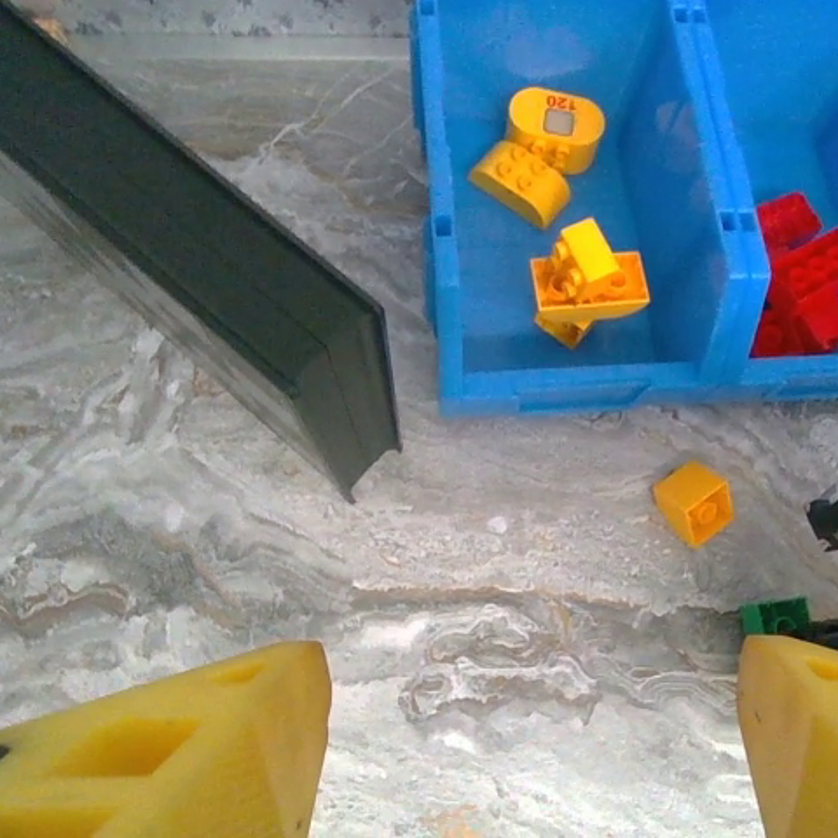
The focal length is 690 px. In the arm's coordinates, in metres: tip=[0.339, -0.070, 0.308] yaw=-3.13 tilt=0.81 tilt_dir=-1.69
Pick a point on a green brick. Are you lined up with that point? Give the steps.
Green brick: pixel (779, 615)
Going straight down, the gripper lands at: (458, 677)
Gap right in the image ≈ 0.173 m
Gap up in the image ≈ 0.031 m
Image right, in the arm's axes = (cos(yaw), sin(yaw)) = (cos(-3.13), sin(-3.13)) = (-1.000, -0.012)
Image up, in the arm's axes = (-sin(yaw), cos(yaw)) = (0.012, -1.000)
Move = gap right × image right + gap up × image up = 0.173 × (-1.000, -0.012) + 0.031 × (0.012, -1.000) = (-0.173, -0.033) m
New position = tip + move = (0.339, -0.070) + (-0.173, -0.033) = (0.166, -0.103) m
Length of the move = √((-0.173)² + (-0.033)²) = 0.176 m
Lined up (within 0.02 m)? 0.176 ≥ 0.02, so no
